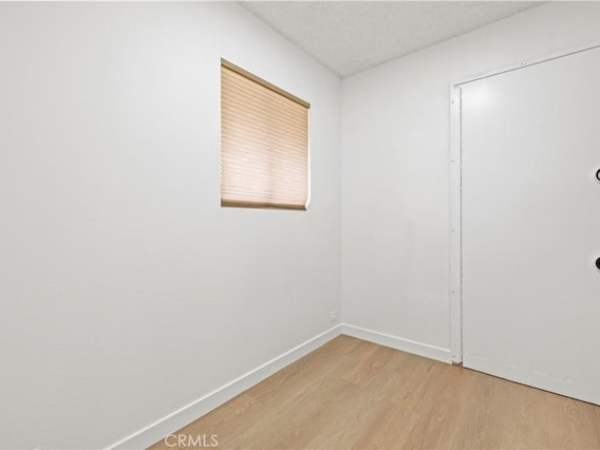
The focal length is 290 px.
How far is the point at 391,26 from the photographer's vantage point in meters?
2.20

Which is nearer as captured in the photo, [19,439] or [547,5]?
[19,439]

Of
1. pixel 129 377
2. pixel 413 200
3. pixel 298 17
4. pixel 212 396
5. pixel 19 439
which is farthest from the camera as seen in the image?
pixel 413 200

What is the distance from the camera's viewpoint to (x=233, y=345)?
6.35 feet

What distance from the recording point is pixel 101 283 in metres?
1.34

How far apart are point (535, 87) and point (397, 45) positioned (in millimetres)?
1086

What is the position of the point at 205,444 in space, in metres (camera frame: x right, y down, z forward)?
(-0.50, 1.17, 1.53)

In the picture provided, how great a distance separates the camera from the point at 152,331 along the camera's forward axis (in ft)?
5.01

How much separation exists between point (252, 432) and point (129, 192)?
1.46 meters

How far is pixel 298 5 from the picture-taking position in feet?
6.56

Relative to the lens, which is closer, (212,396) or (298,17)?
(212,396)

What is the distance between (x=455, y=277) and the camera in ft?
7.59

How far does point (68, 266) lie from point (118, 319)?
35cm

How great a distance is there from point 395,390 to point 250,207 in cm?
164

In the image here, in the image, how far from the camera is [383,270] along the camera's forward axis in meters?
2.74

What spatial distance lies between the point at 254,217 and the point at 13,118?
1293 millimetres

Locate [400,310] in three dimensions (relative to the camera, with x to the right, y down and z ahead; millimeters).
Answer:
(931, 784, 2633)

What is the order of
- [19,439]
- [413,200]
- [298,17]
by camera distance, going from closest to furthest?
1. [19,439]
2. [298,17]
3. [413,200]

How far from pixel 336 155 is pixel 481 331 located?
199cm

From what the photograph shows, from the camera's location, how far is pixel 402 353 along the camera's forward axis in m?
2.56

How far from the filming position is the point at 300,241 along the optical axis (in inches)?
99.0

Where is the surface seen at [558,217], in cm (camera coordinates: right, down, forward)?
(173, -5, 190)

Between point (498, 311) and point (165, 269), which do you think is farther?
point (498, 311)
